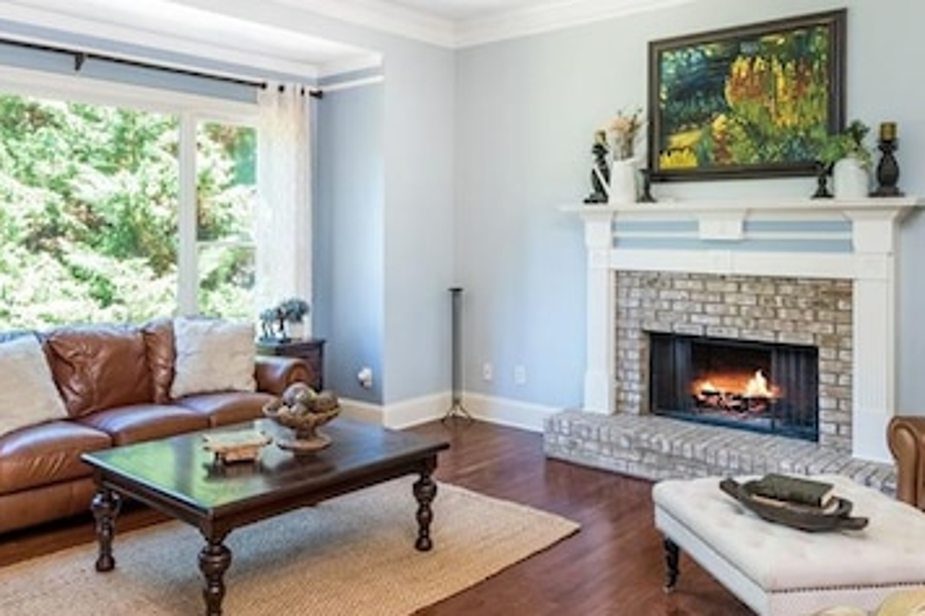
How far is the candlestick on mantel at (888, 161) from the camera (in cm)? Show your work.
Edges: (887, 124), (886, 197)
Actual span ≈ 37.7 cm
Apparent span = √((887 - 886)² + (197 - 124)²) = 73 px
Focal length ≈ 790 px
Distance from the camera = focal length × actual span / apparent span = 790 × 37.7 / 73 = 408.0 cm
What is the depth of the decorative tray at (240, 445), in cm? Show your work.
Edges: (202, 448), (270, 442)
Actual span ≈ 27.0 cm
Apparent span = √((270 - 202)² + (448 - 442)²) = 68 px
Distance from the camera = focal length × actual span / apparent span = 790 × 27.0 / 68 = 313.7 cm
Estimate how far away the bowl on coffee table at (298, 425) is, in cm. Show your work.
Edges: (266, 415), (339, 415)
Actual span ≈ 30.8 cm
Apparent span = 339 - 266 = 73 px
Distance from the camera = focal length × actual span / apparent span = 790 × 30.8 / 73 = 333.3 cm
